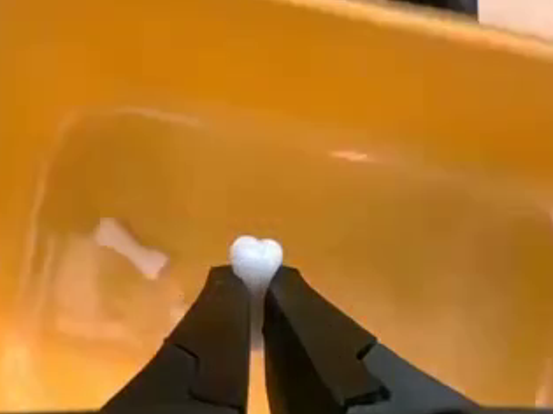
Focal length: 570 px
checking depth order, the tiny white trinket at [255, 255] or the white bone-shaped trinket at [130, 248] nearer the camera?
The tiny white trinket
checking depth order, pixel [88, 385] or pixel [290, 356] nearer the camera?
Pixel [290, 356]
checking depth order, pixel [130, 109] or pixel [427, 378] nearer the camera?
Pixel [427, 378]
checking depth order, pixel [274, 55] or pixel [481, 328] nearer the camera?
Pixel [274, 55]
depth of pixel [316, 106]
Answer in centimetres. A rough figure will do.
~16 centimetres
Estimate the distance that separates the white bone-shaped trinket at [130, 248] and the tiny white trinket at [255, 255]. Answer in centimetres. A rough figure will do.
~9 centimetres
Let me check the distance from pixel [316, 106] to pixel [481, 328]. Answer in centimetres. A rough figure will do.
~9 centimetres
